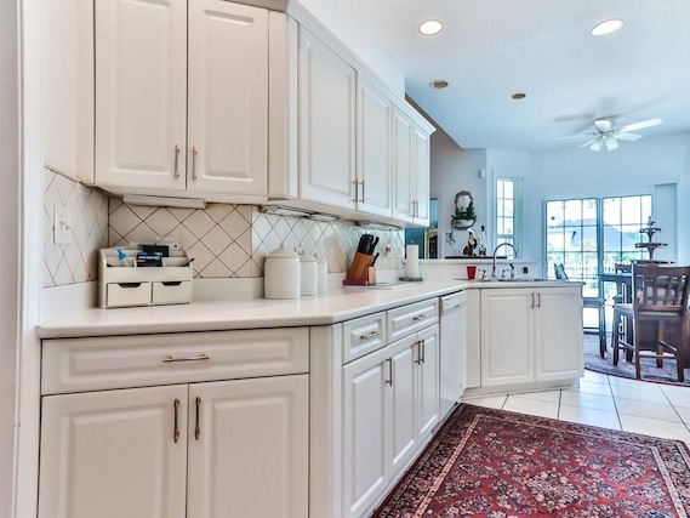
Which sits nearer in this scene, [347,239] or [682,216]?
[347,239]

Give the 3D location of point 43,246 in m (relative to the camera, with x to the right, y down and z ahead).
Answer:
(-0.91, -0.04, 1.23)

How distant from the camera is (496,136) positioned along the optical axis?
5.37m

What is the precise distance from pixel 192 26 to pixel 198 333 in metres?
1.26

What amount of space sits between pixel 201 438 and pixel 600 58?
383 cm

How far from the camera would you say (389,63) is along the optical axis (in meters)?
3.25

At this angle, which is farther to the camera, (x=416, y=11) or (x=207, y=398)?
(x=416, y=11)

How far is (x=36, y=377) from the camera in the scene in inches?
43.8

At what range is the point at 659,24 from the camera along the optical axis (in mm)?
2647

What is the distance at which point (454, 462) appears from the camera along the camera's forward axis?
6.72 feet

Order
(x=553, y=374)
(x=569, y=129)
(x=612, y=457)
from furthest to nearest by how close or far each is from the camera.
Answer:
(x=569, y=129) > (x=553, y=374) > (x=612, y=457)

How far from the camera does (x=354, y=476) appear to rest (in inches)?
57.5

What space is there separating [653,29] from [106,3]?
3.35 meters

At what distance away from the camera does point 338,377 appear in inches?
54.2

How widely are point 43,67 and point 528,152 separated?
6.36 meters

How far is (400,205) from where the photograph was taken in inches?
112

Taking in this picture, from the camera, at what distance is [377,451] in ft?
5.33

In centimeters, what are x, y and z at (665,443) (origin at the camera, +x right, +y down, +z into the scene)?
(184, 106, 220)

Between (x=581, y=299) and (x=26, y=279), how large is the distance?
3.50m

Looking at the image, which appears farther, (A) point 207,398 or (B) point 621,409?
(B) point 621,409

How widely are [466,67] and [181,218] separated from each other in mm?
2735

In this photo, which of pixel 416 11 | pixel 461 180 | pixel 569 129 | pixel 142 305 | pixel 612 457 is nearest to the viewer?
pixel 142 305

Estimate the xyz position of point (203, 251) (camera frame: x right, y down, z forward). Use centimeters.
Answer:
(-67, -3, 190)
